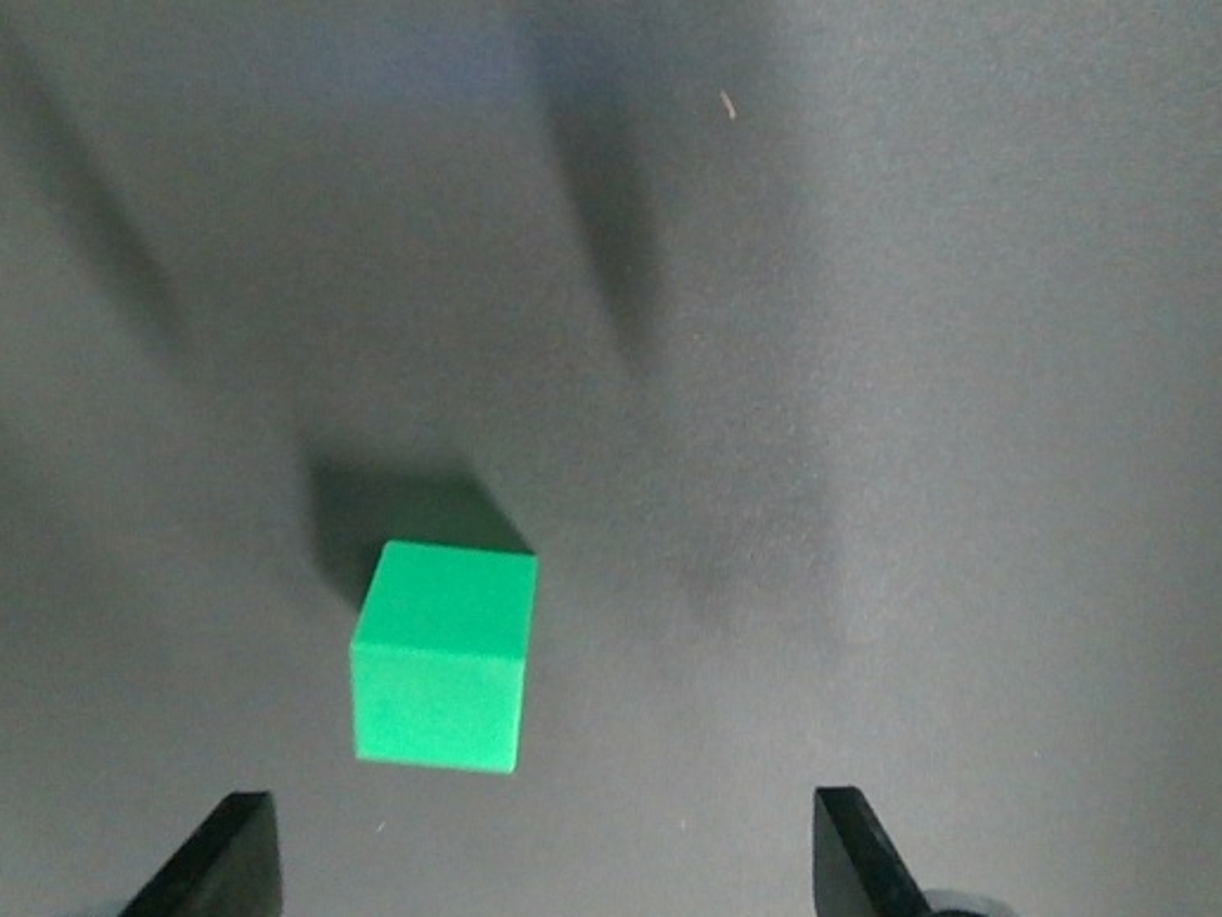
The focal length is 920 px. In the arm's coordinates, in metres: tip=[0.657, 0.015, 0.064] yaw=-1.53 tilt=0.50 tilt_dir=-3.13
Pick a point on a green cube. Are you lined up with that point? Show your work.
Green cube: at (444, 629)
Spot straight below the gripper: (565, 607)
Error right in the image: about -0.023 m
Error up in the image: about 0.015 m (measured in the arm's xy plane; from this camera angle, the point appears below the landing spot)
Image right, in the arm's axes = (cos(yaw), sin(yaw)) = (cos(-1.53), sin(-1.53)) = (0.041, -0.999)
Image up, in the arm's axes = (-sin(yaw), cos(yaw)) = (0.999, 0.041)
Move = error right * image right + error up * image up = -0.023 * (0.041, -0.999) + 0.015 * (0.999, 0.041) = (0.014, 0.024) m
New position = tip + move = (0.657, 0.015) + (0.014, 0.024) = (0.671, 0.039) m
Distance to move = sqrt(0.014^2 + 0.024^2) = 0.028 m
Lined up (within 0.02 m)? 0.028 >= 0.02, so no
